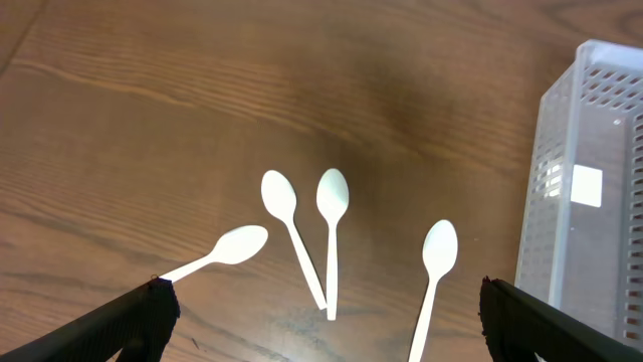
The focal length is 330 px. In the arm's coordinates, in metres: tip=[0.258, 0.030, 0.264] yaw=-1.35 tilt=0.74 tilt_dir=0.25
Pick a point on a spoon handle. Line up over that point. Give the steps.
Spoon handle: at (299, 249)
Going straight down, the gripper lands at: (330, 282)
Gap right in the picture ≈ -0.034 m
Gap up in the picture ≈ 0.035 m
Picture right, in the arm's axes = (cos(yaw), sin(yaw)) = (cos(-1.35), sin(-1.35)) = (0.219, -0.976)
Picture up, in the arm's axes = (-sin(yaw), cos(yaw)) = (0.976, 0.219)
Move = gap right * picture right + gap up * picture up = -0.034 * (0.219, -0.976) + 0.035 * (0.976, 0.219) = (0.027, 0.041) m
Target = tip + move = (0.258, 0.030) + (0.027, 0.041) = (0.285, 0.071) m
Length of the move = sqrt(0.027^2 + 0.041^2) = 0.049 m
Lined up before moving (within 0.02 m)? 0.049 >= 0.02, so no
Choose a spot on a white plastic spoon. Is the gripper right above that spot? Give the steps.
White plastic spoon: at (277, 192)
Going straight down, the gripper lands at: (330, 282)
Gap right in the picture ≈ -0.062 m
Gap up in the picture ≈ 0.102 m
Picture right, in the arm's axes = (cos(yaw), sin(yaw)) = (cos(-1.35), sin(-1.35)) = (0.219, -0.976)
Picture up, in the arm's axes = (-sin(yaw), cos(yaw)) = (0.976, 0.219)
Move = gap right * picture right + gap up * picture up = -0.062 * (0.219, -0.976) + 0.102 * (0.976, 0.219) = (0.086, 0.083) m
Target = tip + move = (0.258, 0.030) + (0.086, 0.083) = (0.344, 0.113) m
Length of the move = sqrt(0.086^2 + 0.083^2) = 0.120 m
Lined up (within 0.02 m)? 0.120 >= 0.02, so no
